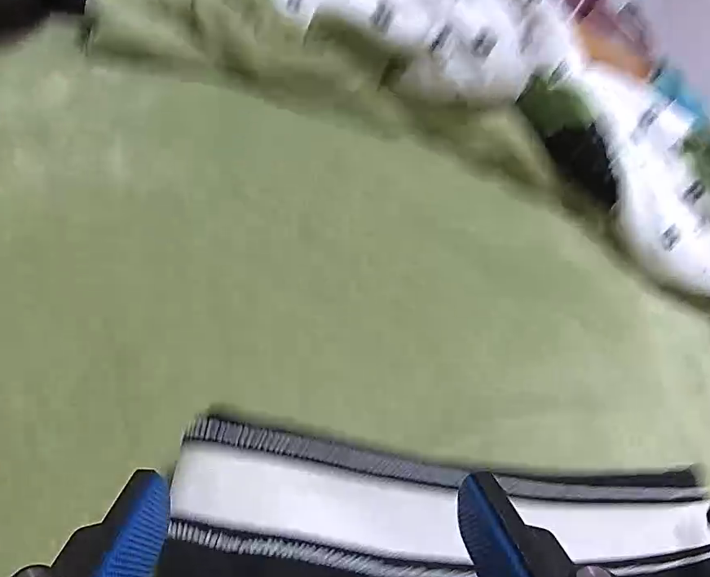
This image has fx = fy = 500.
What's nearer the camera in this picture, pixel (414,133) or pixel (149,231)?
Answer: Pixel (149,231).
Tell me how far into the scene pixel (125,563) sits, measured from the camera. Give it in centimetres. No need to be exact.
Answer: Approx. 7 cm.
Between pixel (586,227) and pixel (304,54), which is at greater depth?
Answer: Pixel (586,227).
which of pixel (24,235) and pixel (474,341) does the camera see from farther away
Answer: Pixel (474,341).
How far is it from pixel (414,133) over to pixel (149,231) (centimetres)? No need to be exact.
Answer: Approx. 42 cm.
